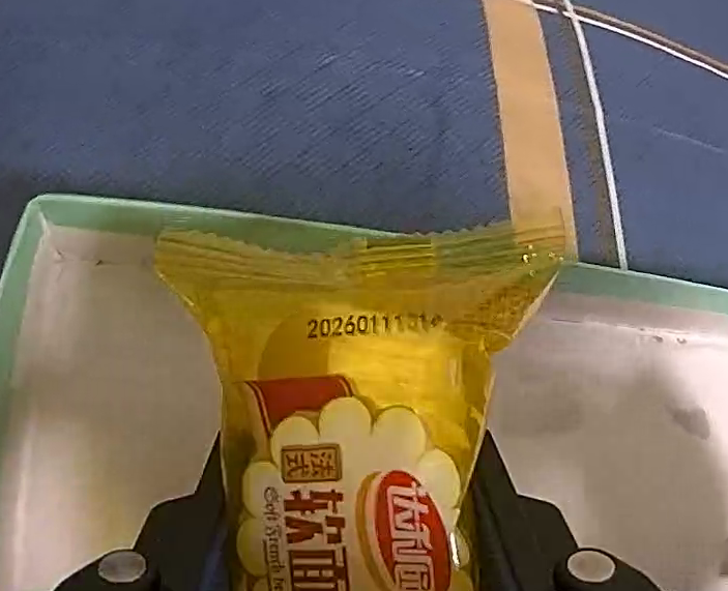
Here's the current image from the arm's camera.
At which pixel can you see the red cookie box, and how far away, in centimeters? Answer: not in the image
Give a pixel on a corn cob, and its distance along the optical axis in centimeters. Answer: no corn cob visible
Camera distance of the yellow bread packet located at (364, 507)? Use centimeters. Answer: 8.7
